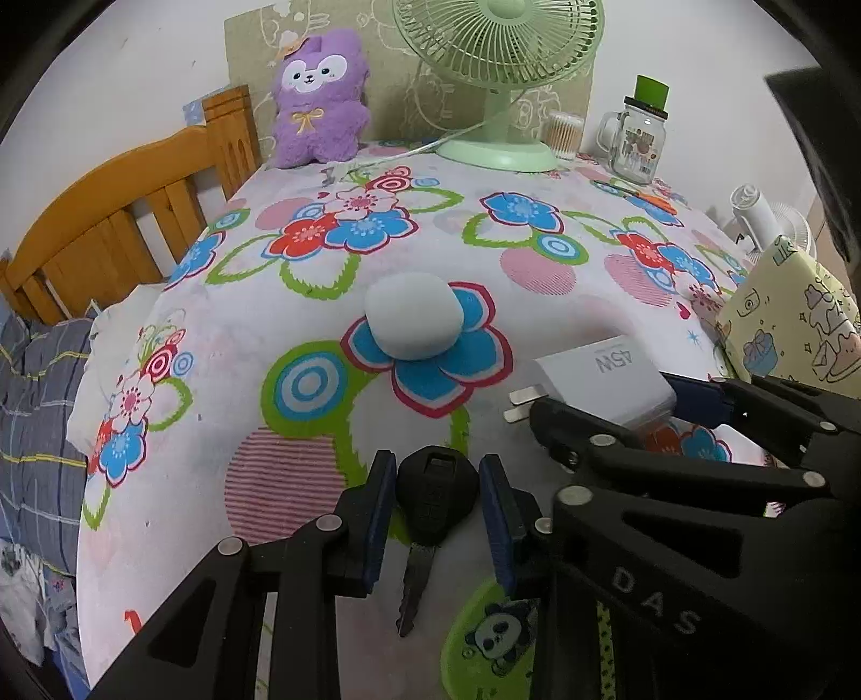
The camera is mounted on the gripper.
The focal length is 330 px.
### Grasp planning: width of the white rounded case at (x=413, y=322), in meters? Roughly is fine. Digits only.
0.05

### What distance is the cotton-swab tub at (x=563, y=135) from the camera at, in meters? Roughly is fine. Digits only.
0.38

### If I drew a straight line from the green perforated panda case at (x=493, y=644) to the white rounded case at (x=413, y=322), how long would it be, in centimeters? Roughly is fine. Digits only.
14

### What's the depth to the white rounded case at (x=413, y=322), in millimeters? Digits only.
152

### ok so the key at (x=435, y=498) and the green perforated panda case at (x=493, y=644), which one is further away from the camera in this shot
key

